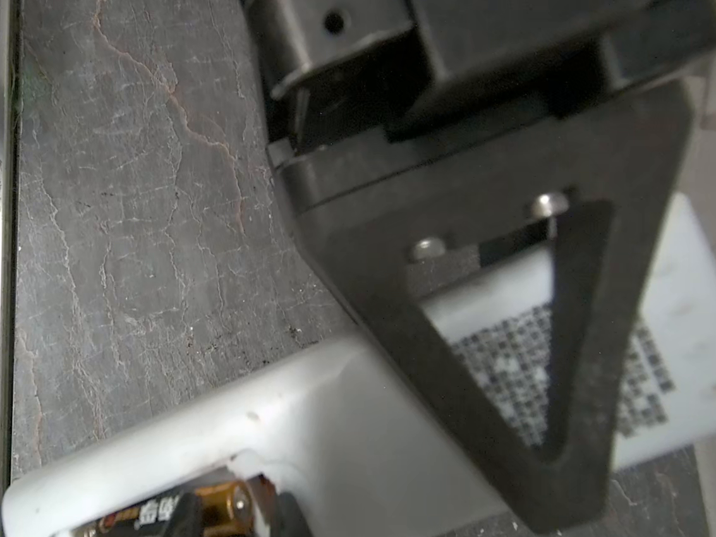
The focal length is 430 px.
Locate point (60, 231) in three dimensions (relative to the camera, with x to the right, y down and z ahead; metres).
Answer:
(-0.232, -0.028, 0.286)

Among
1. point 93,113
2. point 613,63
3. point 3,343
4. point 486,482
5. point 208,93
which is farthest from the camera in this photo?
point 208,93

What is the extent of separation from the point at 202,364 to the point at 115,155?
0.592ft

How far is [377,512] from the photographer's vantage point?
105mm

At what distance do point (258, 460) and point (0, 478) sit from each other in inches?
11.21

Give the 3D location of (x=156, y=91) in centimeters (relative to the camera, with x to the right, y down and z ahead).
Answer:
(-17.7, -14.7, 34.2)

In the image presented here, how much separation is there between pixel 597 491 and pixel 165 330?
11.59 inches

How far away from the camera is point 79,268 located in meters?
0.290

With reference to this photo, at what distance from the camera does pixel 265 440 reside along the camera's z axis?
0.099m

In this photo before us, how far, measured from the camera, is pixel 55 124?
29.5 cm

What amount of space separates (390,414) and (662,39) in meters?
0.077

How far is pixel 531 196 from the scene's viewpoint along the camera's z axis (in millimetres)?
85

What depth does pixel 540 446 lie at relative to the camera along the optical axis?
0.107 metres

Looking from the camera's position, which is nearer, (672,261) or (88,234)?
(672,261)

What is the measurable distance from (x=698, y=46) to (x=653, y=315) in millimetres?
52

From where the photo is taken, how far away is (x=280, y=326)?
36.9 centimetres

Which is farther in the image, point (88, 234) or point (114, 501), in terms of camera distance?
point (88, 234)

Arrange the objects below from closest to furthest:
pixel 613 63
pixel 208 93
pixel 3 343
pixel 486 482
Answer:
1. pixel 613 63
2. pixel 486 482
3. pixel 3 343
4. pixel 208 93

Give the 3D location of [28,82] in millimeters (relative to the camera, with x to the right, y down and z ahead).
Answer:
(-266, -144, 289)

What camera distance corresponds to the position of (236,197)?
36.5 centimetres

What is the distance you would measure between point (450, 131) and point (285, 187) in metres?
0.030

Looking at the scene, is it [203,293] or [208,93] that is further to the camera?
[208,93]

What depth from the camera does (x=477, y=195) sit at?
8.2 cm
